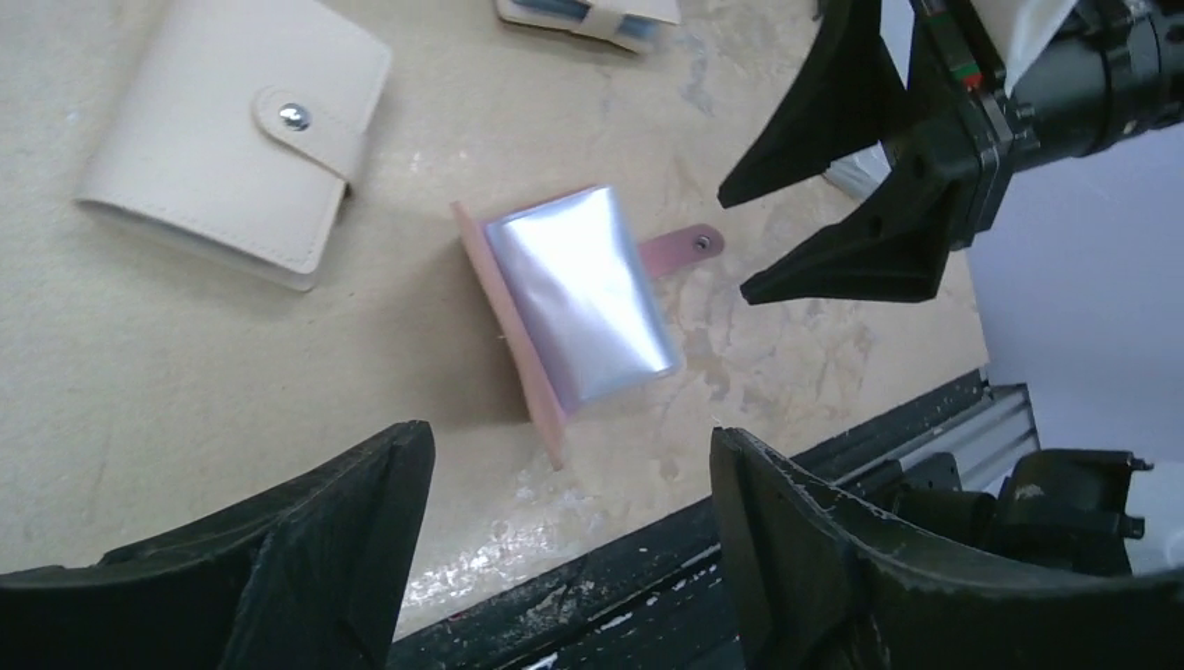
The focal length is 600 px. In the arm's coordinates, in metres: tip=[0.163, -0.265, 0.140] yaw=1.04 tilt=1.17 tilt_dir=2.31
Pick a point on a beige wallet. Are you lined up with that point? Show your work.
Beige wallet: at (224, 166)
Spot straight below the gripper: (400, 453)
Error right in the image ≈ -0.078 m
Error up in the image ≈ 0.092 m
Image right, in the arm's axes = (cos(yaw), sin(yaw)) = (cos(1.04), sin(1.04)) = (0.506, 0.862)
Image up, in the arm's axes = (-sin(yaw), cos(yaw)) = (-0.862, 0.506)
Move = error right * image right + error up * image up = -0.078 * (0.506, 0.862) + 0.092 * (-0.862, 0.506) = (-0.119, -0.021) m
New position = tip + move = (0.163, -0.265) + (-0.119, -0.021) = (0.044, -0.286) m
Length of the move = sqrt((-0.119)^2 + (-0.021)^2) = 0.121 m
Lined up (within 0.02 m)? 0.121 >= 0.02, so no
